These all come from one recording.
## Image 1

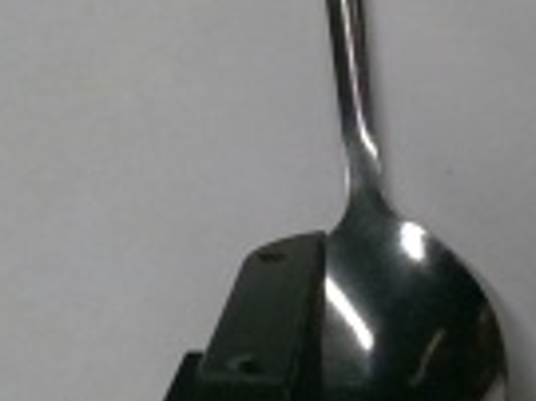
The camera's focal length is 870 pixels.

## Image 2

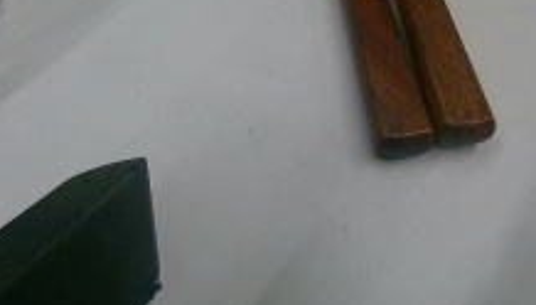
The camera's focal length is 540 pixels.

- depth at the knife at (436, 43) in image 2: 15.1cm
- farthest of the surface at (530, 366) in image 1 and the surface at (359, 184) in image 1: the surface at (359, 184) in image 1
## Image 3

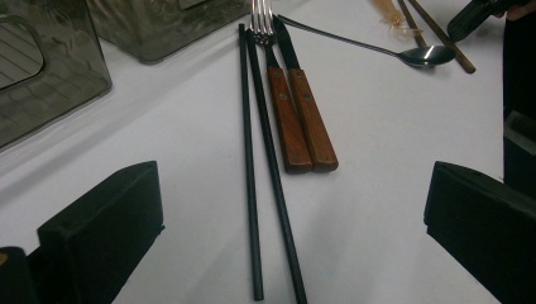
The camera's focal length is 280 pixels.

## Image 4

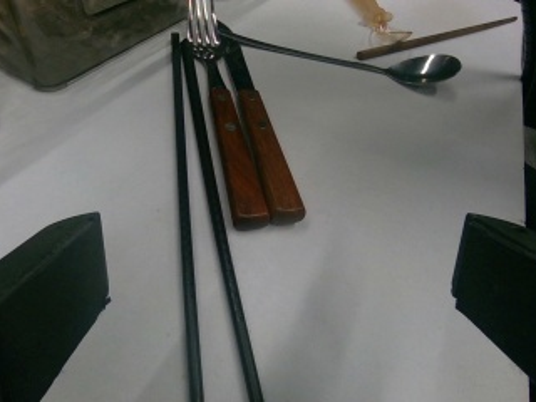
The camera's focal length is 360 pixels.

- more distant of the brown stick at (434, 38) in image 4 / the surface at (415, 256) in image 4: the brown stick at (434, 38) in image 4
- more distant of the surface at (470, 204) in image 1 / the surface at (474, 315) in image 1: the surface at (470, 204) in image 1
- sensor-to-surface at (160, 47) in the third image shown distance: 21.1cm
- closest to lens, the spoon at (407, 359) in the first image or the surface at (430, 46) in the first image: the spoon at (407, 359) in the first image
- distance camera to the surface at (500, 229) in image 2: 13.1cm
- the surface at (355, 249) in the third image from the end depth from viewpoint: 13.1cm
